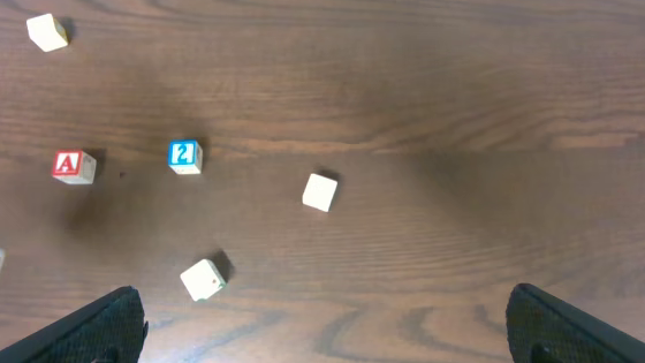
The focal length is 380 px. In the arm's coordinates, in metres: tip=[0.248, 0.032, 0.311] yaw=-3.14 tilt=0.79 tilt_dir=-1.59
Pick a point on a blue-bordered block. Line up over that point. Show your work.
Blue-bordered block: pixel (186, 150)
Going straight down, the gripper lands at: (315, 315)
Offset right in the image: about -0.147 m
Offset up in the image: about 0.173 m
Image right, in the arm's axes = (cos(yaw), sin(yaw)) = (cos(-3.14), sin(-3.14)) = (-1.000, -0.002)
Image up, in the arm's axes = (-sin(yaw), cos(yaw)) = (0.002, -1.000)
Move = offset right * image right + offset up * image up = -0.147 * (-1.000, -0.002) + 0.173 * (0.002, -1.000) = (0.147, -0.173) m
New position = tip + move = (0.248, 0.032) + (0.147, -0.173) = (0.395, -0.141) m
Length of the move = sqrt(0.147^2 + (-0.173)^2) = 0.227 m
Lined up already (within 0.02 m)? 0.227 >= 0.02, so no
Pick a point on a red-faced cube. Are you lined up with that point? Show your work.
Red-faced cube: pixel (75, 165)
Going straight down, the gripper lands at: (315, 315)
Offset right in the image: about -0.267 m
Offset up in the image: about 0.153 m
Image right, in the arm's axes = (cos(yaw), sin(yaw)) = (cos(-3.14), sin(-3.14)) = (-1.000, -0.002)
Image up, in the arm's axes = (-sin(yaw), cos(yaw)) = (0.002, -1.000)
Move = offset right * image right + offset up * image up = -0.267 * (-1.000, -0.002) + 0.153 * (0.002, -1.000) = (0.267, -0.152) m
New position = tip + move = (0.248, 0.032) + (0.267, -0.152) = (0.515, -0.120) m
Length of the move = sqrt(0.267^2 + (-0.152)^2) = 0.307 m
Lined up (within 0.02 m)? 0.307 >= 0.02, so no
